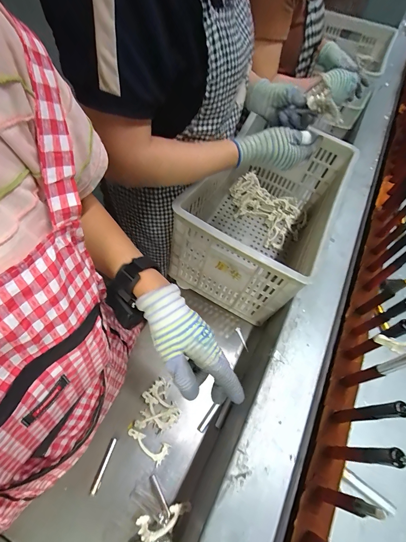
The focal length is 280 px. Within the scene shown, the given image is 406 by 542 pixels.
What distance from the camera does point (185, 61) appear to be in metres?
0.365

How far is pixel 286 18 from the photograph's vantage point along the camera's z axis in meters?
0.606

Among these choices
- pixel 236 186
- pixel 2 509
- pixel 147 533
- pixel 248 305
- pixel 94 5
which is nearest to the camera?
pixel 94 5

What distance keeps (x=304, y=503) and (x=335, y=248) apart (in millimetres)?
481

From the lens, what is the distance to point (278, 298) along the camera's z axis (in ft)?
1.893

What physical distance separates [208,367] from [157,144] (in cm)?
33.2

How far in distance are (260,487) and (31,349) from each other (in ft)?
1.194

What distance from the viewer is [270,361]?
49.3 cm

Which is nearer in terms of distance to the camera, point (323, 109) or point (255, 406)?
point (255, 406)

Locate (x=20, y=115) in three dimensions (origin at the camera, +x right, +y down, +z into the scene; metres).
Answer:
(-0.132, -0.112, 0.201)

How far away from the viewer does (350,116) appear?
102.0 centimetres

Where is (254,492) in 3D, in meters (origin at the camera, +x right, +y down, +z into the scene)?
(0.073, 0.312, 0.392)

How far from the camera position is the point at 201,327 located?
0.344 meters

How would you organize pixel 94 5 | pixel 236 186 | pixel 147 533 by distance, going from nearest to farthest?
pixel 94 5
pixel 147 533
pixel 236 186

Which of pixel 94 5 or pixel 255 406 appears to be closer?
pixel 94 5

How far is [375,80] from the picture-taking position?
93.0 centimetres

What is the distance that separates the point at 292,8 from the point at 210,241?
54.9cm

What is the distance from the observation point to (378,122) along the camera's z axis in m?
0.977

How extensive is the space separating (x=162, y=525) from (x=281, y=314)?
450 mm

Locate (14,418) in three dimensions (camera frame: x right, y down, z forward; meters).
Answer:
(-0.174, 0.136, 0.256)

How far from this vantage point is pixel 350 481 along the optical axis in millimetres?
399

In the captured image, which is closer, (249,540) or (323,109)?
(249,540)

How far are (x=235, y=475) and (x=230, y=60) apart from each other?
608mm
